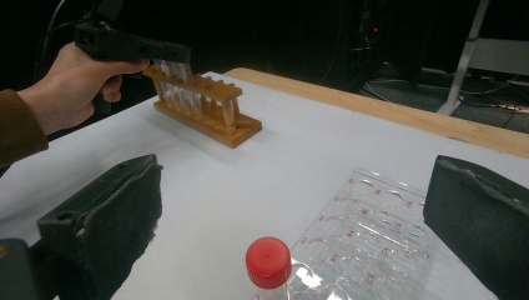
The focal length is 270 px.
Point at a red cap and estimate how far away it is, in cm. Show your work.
Position in the image: (268, 263)
Endpoints: (246, 262), (291, 262)
Span in the image = 291 − 246 = 45 px
Physical span ≈ 2.0 cm
Distance from the camera = focal length × physical span ÷ span in the image = 270 × 2.0 ÷ 45 = 12.0 cm
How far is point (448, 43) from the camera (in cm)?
179.0
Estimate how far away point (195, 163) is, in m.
0.394
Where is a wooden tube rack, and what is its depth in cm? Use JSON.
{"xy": [230, 123], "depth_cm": 41.1}
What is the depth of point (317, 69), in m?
1.604
